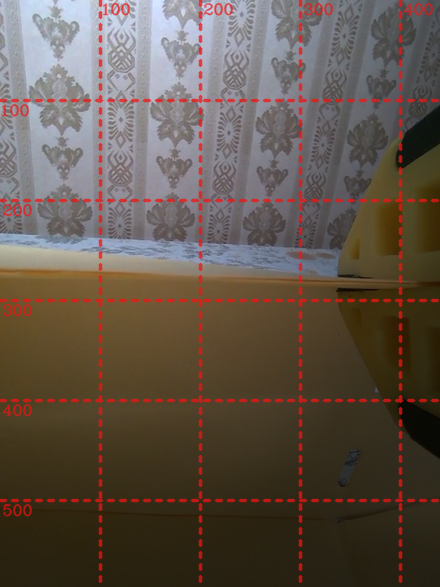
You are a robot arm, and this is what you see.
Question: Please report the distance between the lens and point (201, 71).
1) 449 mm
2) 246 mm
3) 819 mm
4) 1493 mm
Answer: 1)

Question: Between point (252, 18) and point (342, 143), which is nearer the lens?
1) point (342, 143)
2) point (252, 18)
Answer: 2)

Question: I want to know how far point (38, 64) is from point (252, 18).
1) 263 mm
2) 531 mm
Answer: 1)

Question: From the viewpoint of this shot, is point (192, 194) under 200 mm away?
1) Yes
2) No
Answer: 2)

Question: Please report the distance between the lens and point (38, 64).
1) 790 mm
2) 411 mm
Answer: 2)

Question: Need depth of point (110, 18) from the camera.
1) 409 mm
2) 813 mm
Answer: 1)

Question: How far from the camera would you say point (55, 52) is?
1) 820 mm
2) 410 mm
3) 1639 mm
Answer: 2)

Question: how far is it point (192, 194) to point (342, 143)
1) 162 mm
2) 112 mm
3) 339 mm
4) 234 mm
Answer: 4)

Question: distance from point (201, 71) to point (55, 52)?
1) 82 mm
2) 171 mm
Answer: 2)

